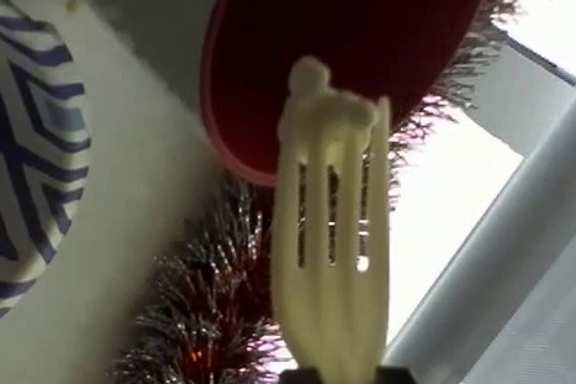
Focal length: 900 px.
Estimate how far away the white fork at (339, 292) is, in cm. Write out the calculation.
Real size ≈ 2.3 cm
Endpoints: (271, 292), (388, 293)
Size in the image = √((388 − 271)² + (293 − 292)²) = 117 px
Distance from the camera = focal length × real size / size in the image = 900 × 2.3 / 117 = 17.7 cm
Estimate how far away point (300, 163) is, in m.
0.17
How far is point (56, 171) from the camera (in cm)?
28.5
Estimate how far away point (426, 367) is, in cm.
51.0
